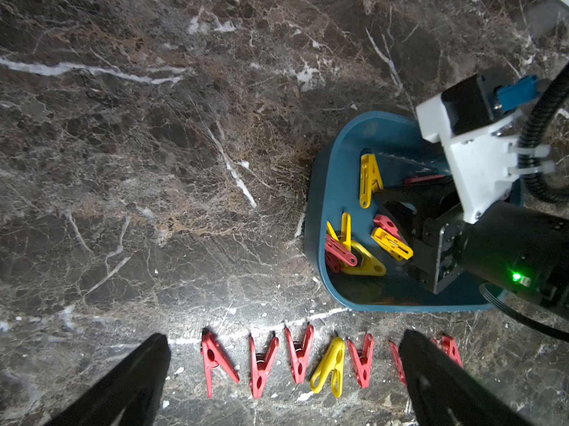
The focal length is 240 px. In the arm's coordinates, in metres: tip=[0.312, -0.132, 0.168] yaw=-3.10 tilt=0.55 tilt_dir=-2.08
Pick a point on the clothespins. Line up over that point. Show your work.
Clothespins: pixel (261, 366)
Going straight down, the gripper lands at: (234, 259)
Error right in the picture: about 0.026 m
Error up in the picture: about -0.103 m
Picture right, in the arm's axes = (cos(yaw), sin(yaw)) = (cos(-3.10), sin(-3.10)) = (-0.999, -0.042)
Picture up, in the arm's axes = (-sin(yaw), cos(yaw)) = (0.042, -0.999)
Move = error right * picture right + error up * picture up = 0.026 * (-0.999, -0.042) + (-0.103) * (0.042, -0.999) = (-0.030, 0.102) m
Target = tip + move = (0.312, -0.132) + (-0.030, 0.102) = (0.282, -0.030) m
Length of the move = sqrt((-0.030)^2 + 0.102^2) = 0.106 m
Lined up to begin with (within 0.02 m)? 0.106 >= 0.02, so no
